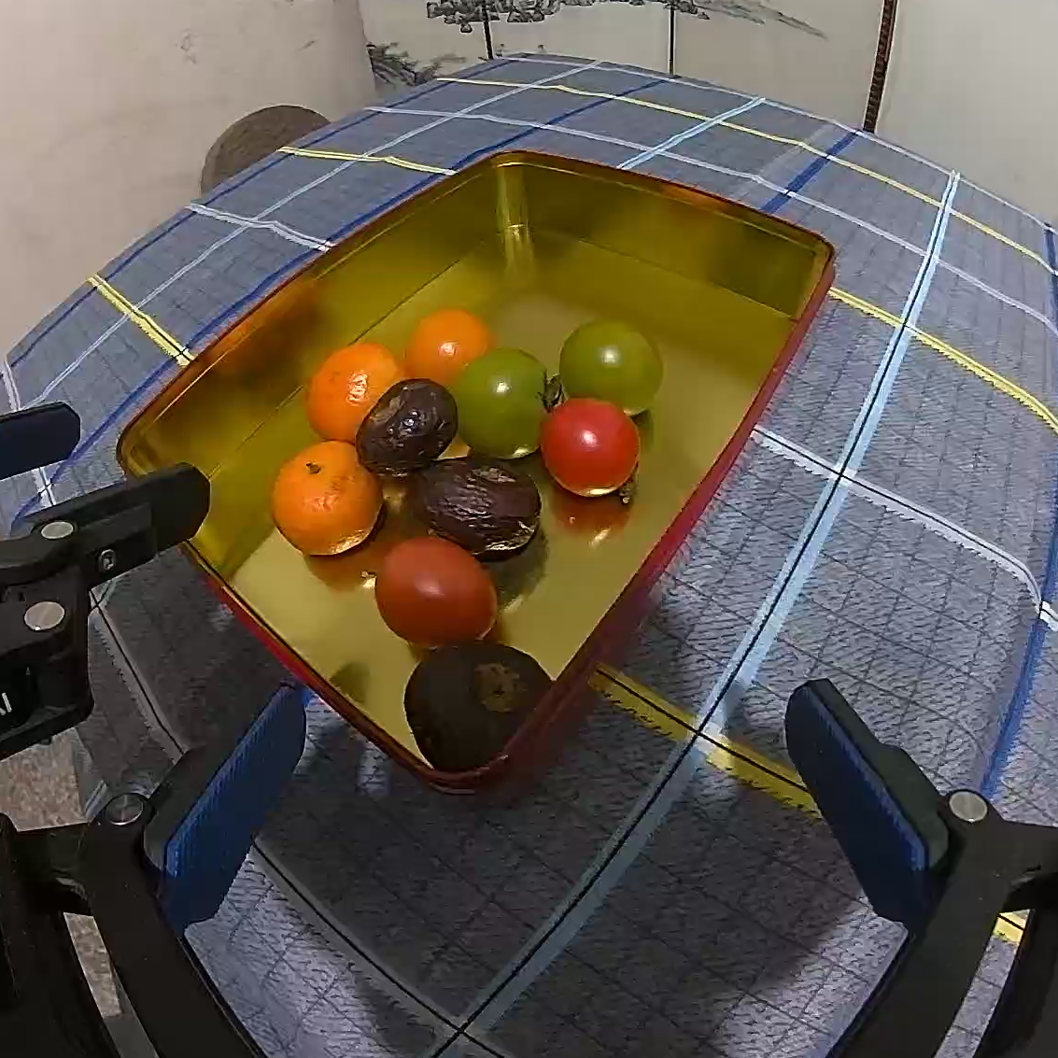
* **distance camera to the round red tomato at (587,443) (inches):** 6.8
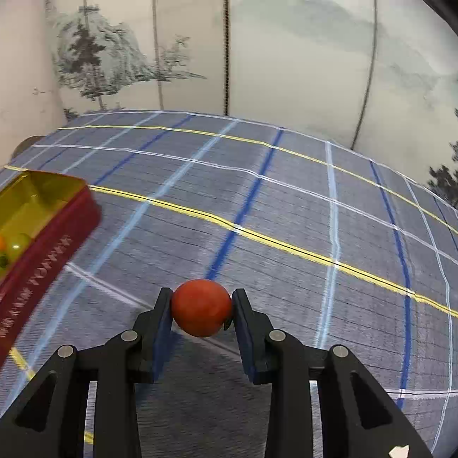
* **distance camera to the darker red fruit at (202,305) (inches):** 3.9
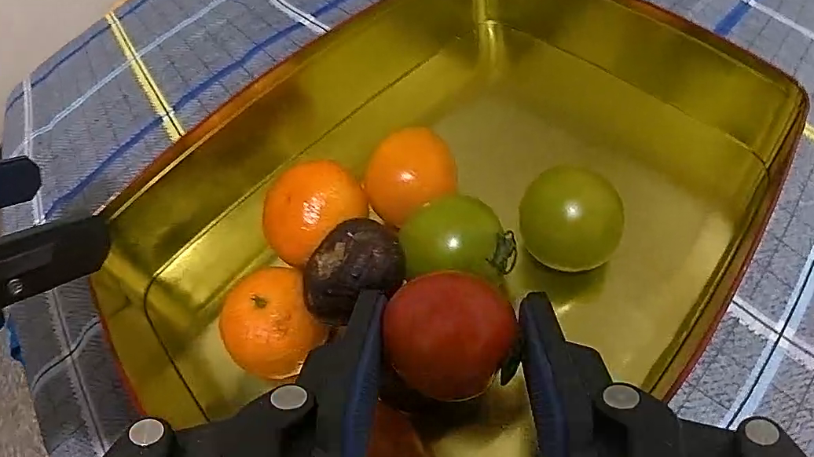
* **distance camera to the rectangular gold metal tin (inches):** 9.3
